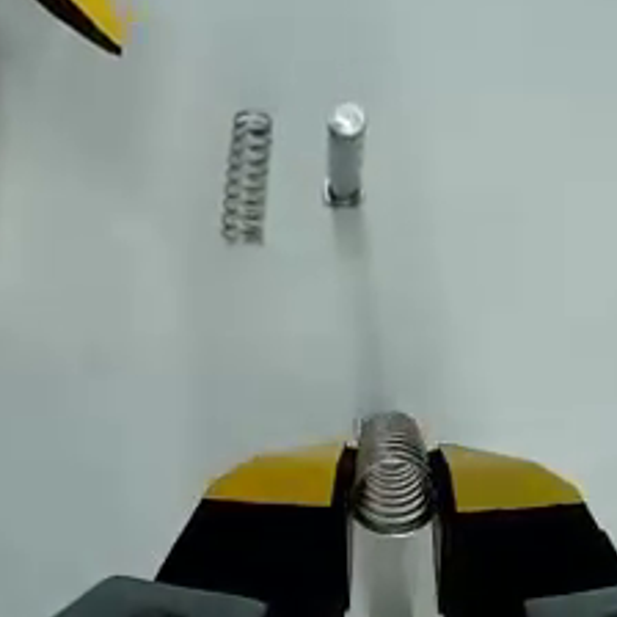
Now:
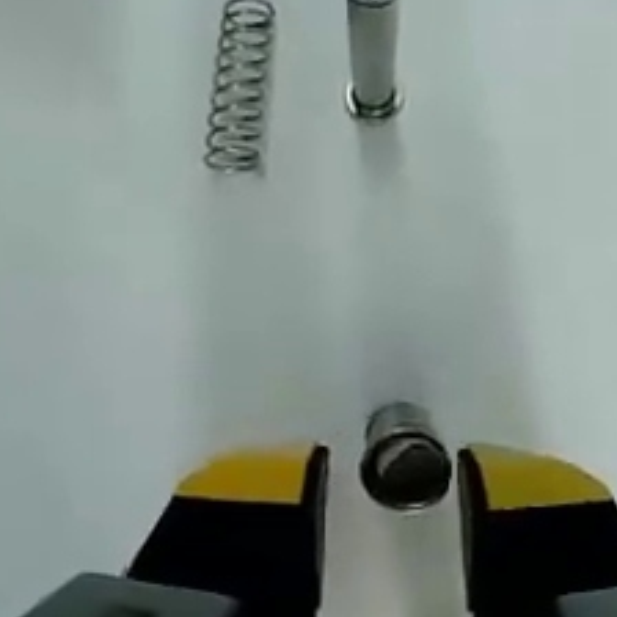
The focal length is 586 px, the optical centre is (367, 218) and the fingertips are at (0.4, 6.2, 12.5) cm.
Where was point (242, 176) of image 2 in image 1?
[248, 246]
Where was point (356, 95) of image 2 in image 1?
[332, 189]
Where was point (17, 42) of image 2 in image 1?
[65, 126]
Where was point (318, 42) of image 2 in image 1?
[305, 148]
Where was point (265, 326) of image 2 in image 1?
[264, 357]
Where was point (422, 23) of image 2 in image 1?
[394, 120]
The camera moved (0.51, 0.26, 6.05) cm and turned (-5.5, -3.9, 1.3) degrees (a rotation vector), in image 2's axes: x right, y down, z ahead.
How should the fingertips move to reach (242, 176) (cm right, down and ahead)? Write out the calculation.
In image 1: (248, 246)
Lens distortion: small
Without the rotation = (248, 246) rotated by (5.5, 3.9, -1.3) degrees = (289, 192)
Disparity in x = 289 - 242 = 47 px
Pixels from centre = 289 - 367 = -78 px
Depth = (focal length × move right - pixels from centre × move ahead) / disparity = (586 × 0.51 - (-78) × 6.05) / 47 = (298.86 - (-471.9)) / 47 = 770.76 / 47 = 16.4 cm
Right of the camera = (x - centre x) × depth / focal length = (242 - 367) × 16.4 / 586 = -3.5 cm
Down from the camera = (y - centre y) × depth / focal length = (176 - 218) × 16.4 / 586 = -1.2 cm
From the fingertips = (right, down, depth) - fingertips = (-3.5, -1.2, 16.4) - (0.4, 6.2, 12.5) = (-3.9, -7.4, 3.9) cm
Would closing now pinch that exact spot? no
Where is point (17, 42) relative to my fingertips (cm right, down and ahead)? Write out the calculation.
In image 1: (65, 126)
Lens distortion: too large to triangulate
Estimated depth ≈ 18.1 cm
Right of the camera ≈ -12.9 cm
Down from the camera ≈ -6.5 cm
From the fingertips = (right, down, depth) - fingertips = (-12.9, -6.5, 18.1) - (0.4, 6.2, 12.5) = (-13.3, -12.7, 5.6) cm
Would closing now pinch that exact spot? no
